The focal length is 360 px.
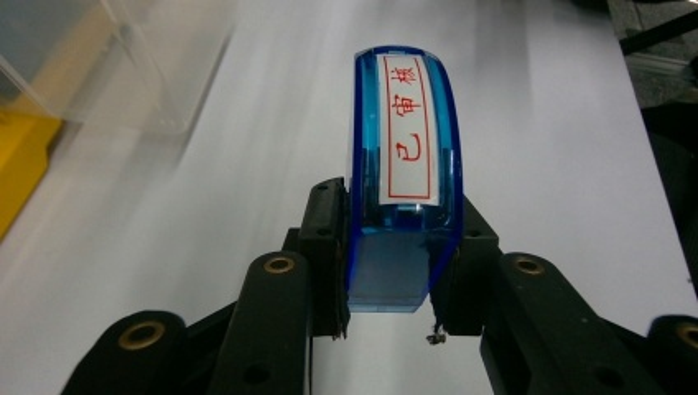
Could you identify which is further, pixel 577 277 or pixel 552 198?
pixel 552 198

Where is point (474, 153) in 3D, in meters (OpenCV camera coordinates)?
(0.078, -0.027, 0.221)

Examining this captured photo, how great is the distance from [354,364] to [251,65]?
0.658ft

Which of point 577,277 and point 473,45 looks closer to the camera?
point 577,277

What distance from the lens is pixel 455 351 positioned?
0.168 m

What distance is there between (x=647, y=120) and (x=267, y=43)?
378 mm

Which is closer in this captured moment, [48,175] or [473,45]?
[48,175]

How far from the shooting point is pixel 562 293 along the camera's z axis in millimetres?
64

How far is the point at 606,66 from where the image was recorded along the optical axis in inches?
10.37

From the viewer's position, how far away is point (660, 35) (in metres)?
1.019

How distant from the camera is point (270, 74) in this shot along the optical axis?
24.3 centimetres

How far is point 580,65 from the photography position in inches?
10.35

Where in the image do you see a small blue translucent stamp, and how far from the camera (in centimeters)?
(404, 180), 6.8 centimeters

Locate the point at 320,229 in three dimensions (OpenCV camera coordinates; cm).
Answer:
(-0.7, 0.7, 8.1)

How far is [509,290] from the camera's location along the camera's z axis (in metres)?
0.066

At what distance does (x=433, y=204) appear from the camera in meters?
0.069

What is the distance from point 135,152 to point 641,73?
1599 mm

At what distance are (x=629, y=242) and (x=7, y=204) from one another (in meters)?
0.332
